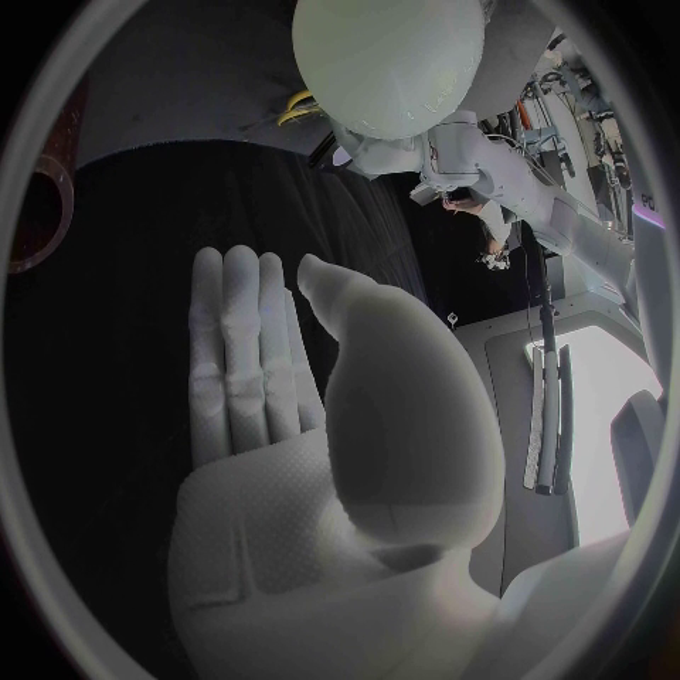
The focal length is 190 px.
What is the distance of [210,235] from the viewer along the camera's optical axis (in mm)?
463

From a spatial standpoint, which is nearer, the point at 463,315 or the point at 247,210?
the point at 247,210

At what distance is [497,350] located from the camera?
1.730m

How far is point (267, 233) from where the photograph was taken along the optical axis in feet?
2.072

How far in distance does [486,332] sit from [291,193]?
2586mm

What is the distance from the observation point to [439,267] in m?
2.428

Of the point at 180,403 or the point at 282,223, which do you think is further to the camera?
the point at 282,223

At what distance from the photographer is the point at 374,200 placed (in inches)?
61.36

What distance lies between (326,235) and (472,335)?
2328mm

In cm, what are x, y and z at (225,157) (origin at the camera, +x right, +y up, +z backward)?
(-39.7, 52.1, -50.8)

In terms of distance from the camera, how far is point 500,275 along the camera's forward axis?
1.948 meters

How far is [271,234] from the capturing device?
2.118 feet

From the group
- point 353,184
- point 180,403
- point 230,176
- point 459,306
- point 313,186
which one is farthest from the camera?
point 459,306

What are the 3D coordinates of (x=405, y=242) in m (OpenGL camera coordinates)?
(0.868, 0.930, -2.161)

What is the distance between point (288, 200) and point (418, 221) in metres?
2.300

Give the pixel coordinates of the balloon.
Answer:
[384,58]

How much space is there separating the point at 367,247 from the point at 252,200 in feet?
2.808

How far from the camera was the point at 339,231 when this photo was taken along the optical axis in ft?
3.321
